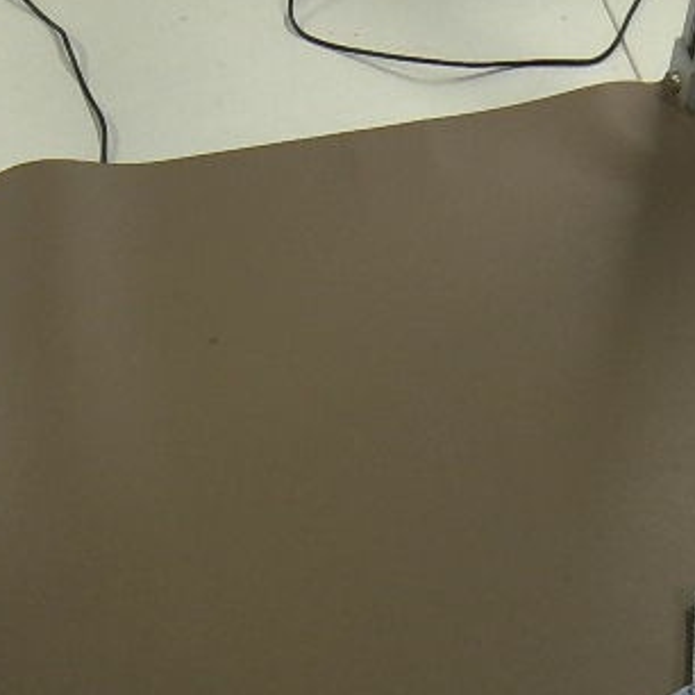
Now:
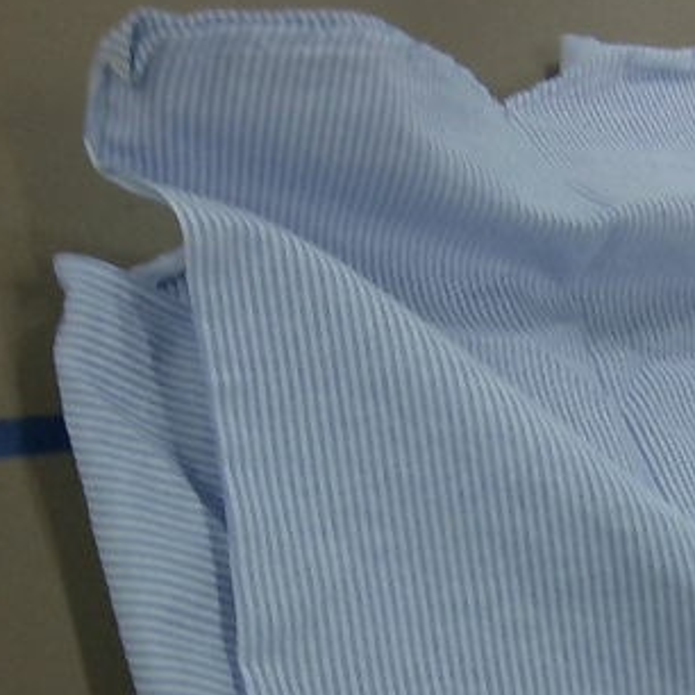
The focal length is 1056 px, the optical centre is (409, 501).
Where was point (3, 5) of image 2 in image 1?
[230, 663]
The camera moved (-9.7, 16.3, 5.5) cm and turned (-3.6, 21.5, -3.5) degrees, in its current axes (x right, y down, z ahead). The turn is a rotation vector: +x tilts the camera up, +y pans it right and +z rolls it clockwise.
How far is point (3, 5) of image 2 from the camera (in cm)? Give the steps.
In image 1: (230, 663)
Lens distortion: small
Without the rotation = (230, 663) rotated by (3.6, -21.5, 3.5) degrees = (-234, 588)
Shift in y = 588 - 5 = 583 px
Pixels from centre = 588 - 501 = 87 px
Depth = (focal length · move down - pixels from centre · move ahead) / shift = (1056 · 16.3 - 87 · 5.5) / 583 = (17212.8 - 478.5) / 583 = 16734.3 / 583 = 28.7 cm
